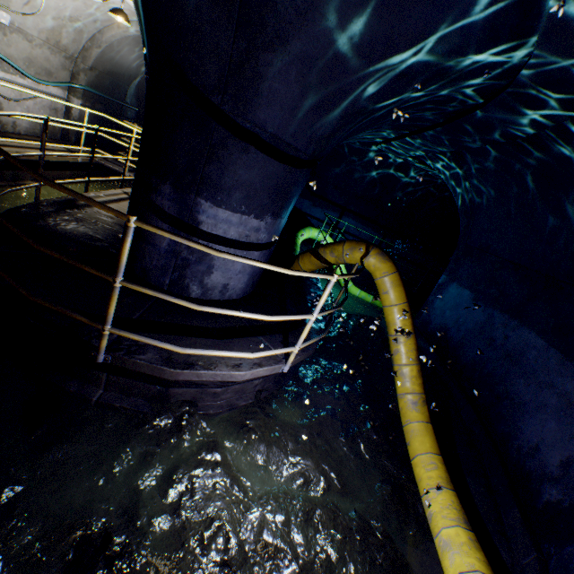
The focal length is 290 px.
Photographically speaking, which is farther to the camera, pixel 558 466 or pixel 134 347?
pixel 558 466

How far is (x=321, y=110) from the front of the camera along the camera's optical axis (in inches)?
123

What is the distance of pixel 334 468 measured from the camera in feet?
11.0

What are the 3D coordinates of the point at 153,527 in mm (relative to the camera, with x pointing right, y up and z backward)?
(-1042, -1885, -2246)

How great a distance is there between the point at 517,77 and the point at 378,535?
16.0ft

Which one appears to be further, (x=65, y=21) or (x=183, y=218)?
(x=65, y=21)

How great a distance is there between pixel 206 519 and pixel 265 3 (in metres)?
4.12

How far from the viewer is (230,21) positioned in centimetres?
243

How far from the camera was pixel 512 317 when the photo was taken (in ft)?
17.4

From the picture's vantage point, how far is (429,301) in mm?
7941

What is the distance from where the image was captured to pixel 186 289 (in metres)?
3.78

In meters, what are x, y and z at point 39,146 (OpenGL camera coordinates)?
(-6.12, 3.47, -7.09)

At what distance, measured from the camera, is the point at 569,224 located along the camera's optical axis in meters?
4.44

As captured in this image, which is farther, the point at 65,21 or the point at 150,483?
the point at 65,21

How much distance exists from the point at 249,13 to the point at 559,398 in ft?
18.2

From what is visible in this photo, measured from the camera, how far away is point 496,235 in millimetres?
6234

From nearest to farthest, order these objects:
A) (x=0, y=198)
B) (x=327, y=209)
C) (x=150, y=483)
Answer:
1. (x=150, y=483)
2. (x=0, y=198)
3. (x=327, y=209)

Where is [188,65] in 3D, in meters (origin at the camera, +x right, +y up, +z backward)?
(-0.94, 2.13, -2.75)

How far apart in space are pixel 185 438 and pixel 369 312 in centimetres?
723

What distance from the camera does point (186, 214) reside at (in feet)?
11.1

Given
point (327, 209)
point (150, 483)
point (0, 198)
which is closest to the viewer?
point (150, 483)

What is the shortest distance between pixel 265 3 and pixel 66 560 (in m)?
4.27

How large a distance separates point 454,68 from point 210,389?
4.40 metres
